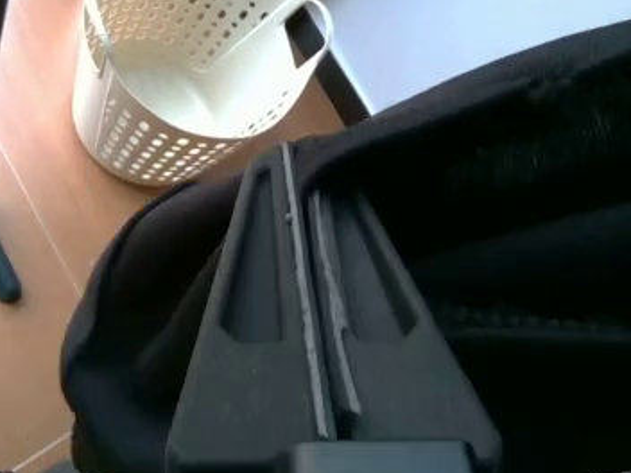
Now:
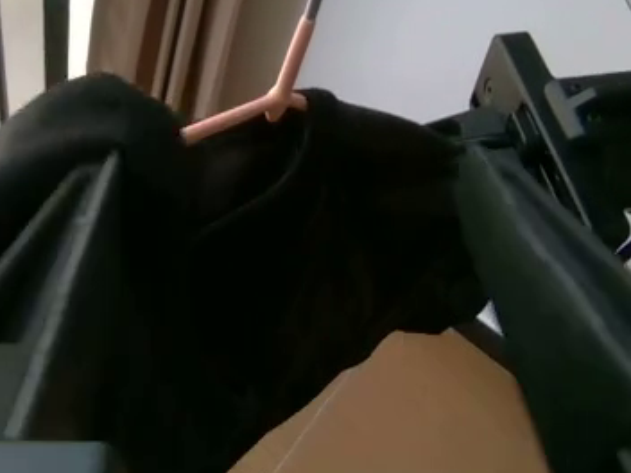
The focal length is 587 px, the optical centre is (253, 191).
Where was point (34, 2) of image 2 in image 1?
out of view
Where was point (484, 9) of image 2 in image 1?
out of view
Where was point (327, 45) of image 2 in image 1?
out of view
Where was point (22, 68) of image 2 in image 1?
out of view
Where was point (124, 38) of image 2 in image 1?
out of view
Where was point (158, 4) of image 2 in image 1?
out of view
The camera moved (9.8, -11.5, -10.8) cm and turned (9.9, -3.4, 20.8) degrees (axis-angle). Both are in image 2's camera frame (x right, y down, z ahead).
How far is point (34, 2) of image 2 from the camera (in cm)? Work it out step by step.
Match in image 1: out of view, so can't triangulate
Estimated depth ≈ 117.2 cm
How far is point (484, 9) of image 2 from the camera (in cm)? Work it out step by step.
Match in image 1: out of view, so can't triangulate
Estimated depth ≈ 109.0 cm
